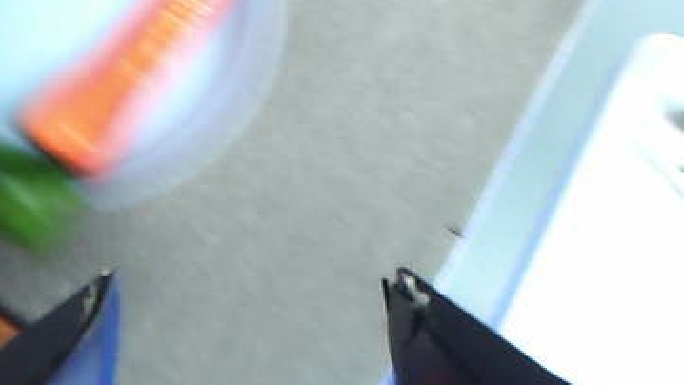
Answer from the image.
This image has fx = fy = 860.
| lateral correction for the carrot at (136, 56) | left |
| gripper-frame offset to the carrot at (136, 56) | 58 mm left, 41 mm down and 286 mm forward |
